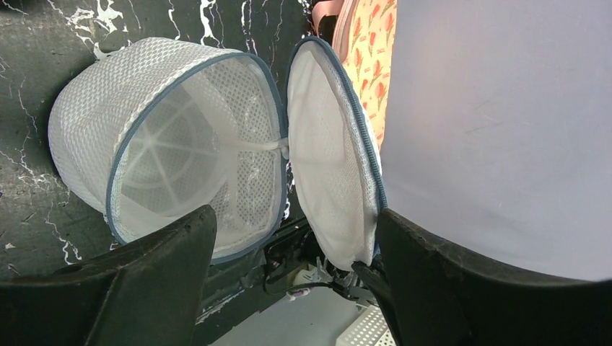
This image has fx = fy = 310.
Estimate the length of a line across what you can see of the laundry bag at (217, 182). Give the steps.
True size ≈ 15.8 cm
Edges: (217, 48), (217, 262)
Size in pixels = 262 − 48 = 214 px
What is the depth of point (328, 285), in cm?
57.6
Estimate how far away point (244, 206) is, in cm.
28.1
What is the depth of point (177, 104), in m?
0.30
